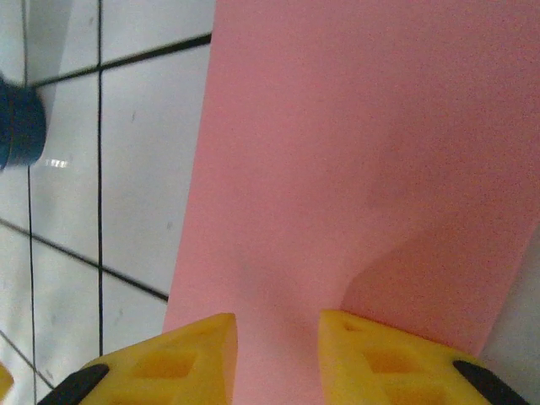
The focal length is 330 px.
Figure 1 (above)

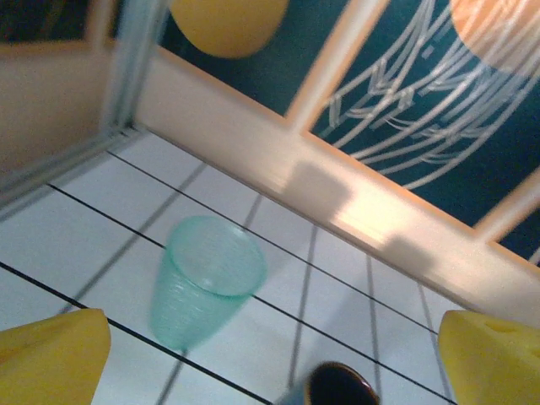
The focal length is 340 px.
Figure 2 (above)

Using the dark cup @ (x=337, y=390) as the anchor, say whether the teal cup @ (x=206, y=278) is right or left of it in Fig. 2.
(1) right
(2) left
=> 2
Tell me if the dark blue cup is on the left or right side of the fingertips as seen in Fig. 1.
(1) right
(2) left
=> 2
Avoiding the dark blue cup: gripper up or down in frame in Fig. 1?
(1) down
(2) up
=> 1
